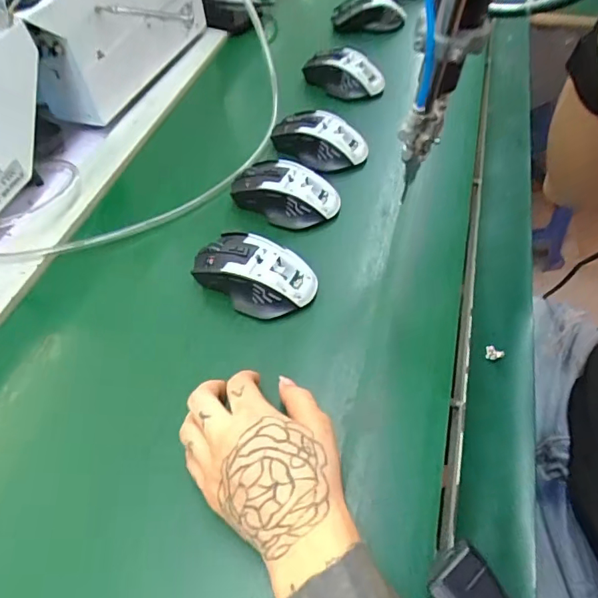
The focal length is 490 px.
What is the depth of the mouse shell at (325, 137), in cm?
57.2
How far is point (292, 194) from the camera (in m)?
0.497
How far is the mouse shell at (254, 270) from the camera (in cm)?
44.5
